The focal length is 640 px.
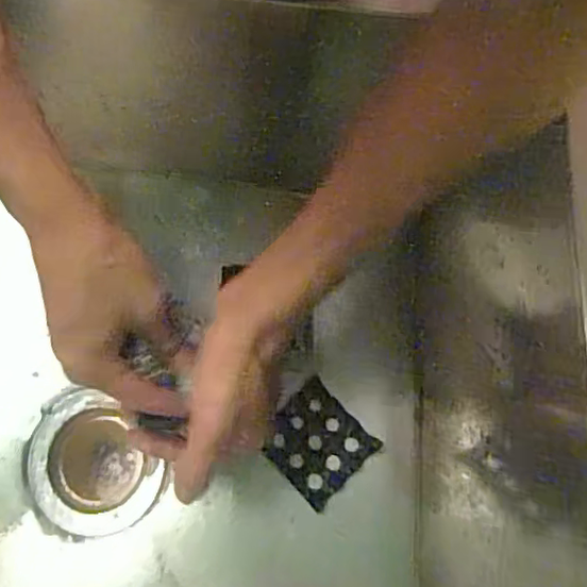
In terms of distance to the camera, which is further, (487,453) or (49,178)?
(487,453)

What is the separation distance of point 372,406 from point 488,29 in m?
0.322

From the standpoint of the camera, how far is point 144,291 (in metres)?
0.352

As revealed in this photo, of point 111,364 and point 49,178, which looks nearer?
point 49,178

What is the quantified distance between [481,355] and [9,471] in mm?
384

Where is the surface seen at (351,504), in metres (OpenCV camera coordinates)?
(0.040, 0.161, 0.542)

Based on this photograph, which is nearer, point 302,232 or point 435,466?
point 302,232

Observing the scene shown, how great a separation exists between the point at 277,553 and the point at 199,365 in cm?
20.9

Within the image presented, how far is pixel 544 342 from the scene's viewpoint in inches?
20.54

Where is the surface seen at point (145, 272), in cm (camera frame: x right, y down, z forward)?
(-8.4, -1.2, 35.3)

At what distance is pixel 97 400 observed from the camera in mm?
528

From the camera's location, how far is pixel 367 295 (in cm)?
59.0

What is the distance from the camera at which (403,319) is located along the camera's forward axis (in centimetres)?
57.8

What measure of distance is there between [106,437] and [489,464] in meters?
0.319

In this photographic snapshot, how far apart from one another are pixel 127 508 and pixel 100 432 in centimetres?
10.3

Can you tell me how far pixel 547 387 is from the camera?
0.514 meters

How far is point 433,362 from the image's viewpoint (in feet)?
1.841

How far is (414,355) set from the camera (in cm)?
56.9

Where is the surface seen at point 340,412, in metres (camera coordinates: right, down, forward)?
(0.034, 0.092, 0.546)

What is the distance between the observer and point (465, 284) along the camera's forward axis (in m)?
0.558

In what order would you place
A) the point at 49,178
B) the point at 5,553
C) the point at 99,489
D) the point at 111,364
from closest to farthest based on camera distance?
the point at 49,178 → the point at 111,364 → the point at 5,553 → the point at 99,489

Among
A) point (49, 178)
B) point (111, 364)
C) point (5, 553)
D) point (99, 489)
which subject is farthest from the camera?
point (99, 489)

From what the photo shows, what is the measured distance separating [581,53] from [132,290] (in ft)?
0.840
